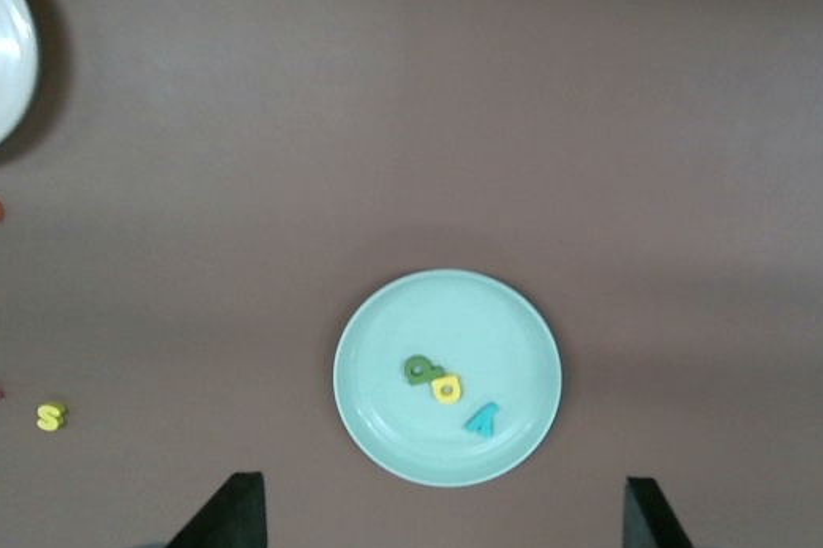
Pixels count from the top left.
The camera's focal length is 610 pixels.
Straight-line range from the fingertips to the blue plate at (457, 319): 381mm.
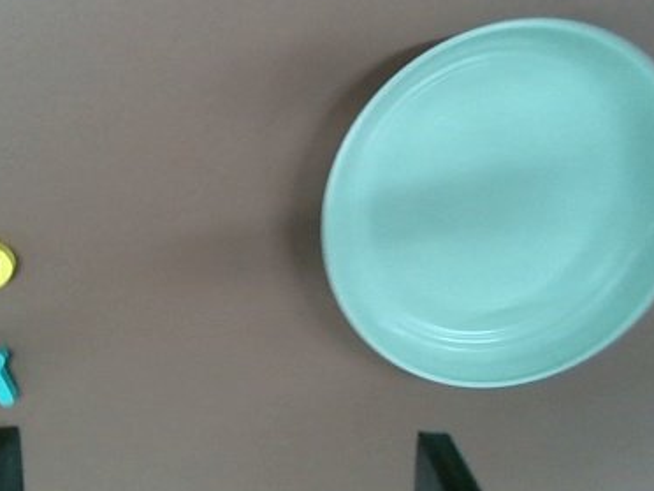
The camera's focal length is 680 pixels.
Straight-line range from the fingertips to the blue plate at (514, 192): 257mm.
